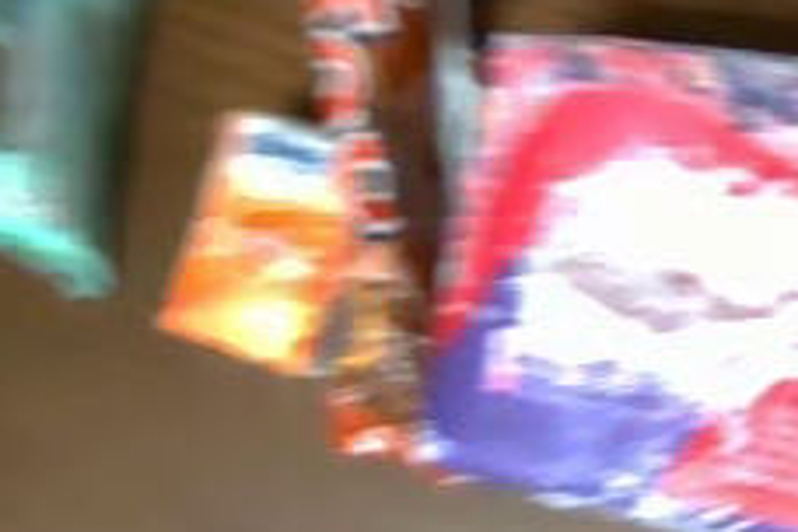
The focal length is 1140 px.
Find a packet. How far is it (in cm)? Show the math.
Pixel: (705, 299)
Opposite edges: (663, 525), (750, 54)
Span in pixels = √((750 - 663)² + (525 - 54)²) = 479 px
Physical span ≈ 11.9 cm
Distance = focal length · physical span / span in pixels = 1140 · 11.9 / 479 = 28.3 cm
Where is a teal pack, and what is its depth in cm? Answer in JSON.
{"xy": [5, 183], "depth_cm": 36.2}
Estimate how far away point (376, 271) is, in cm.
32.8
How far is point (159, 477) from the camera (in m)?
0.38
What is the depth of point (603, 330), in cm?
28.0
